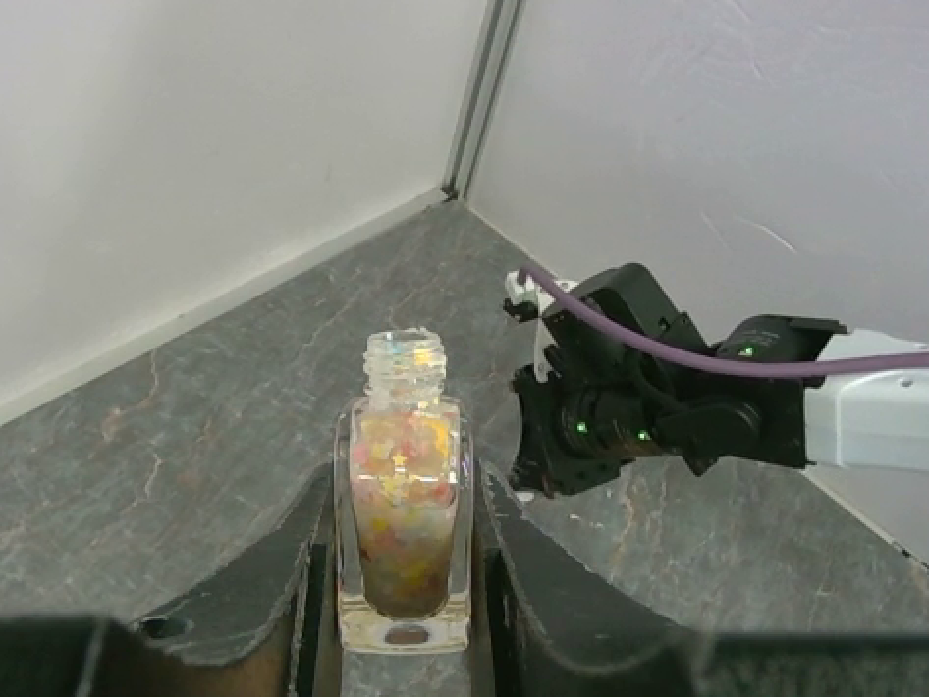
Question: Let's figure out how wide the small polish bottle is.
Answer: Best guess: 20 millimetres.

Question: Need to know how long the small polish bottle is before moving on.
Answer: Approximately 50 millimetres.

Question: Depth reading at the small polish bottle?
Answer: It's roughly 113 millimetres from the lens.

